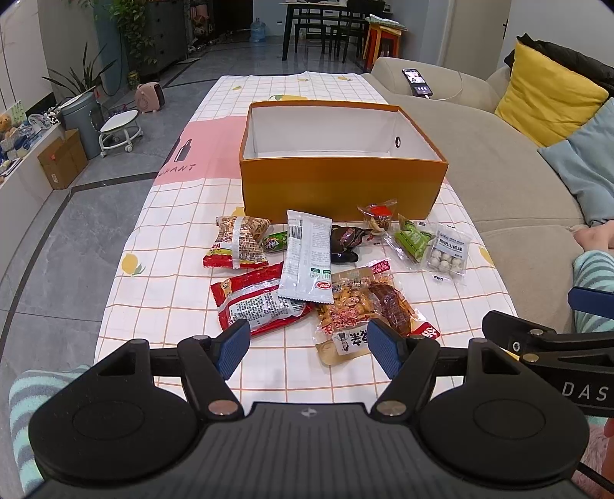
Point to the white long pouch.
=> (309,255)
Locate a dark wrapped snack with one point.
=> (345,241)
Estimate how far from the lens the yellow-and-red mixed pack located at (359,307) is.
=> 31.0 cm
Is the surface at (349,259) in excess of 50 cm from the lens? Yes or no?
=> No
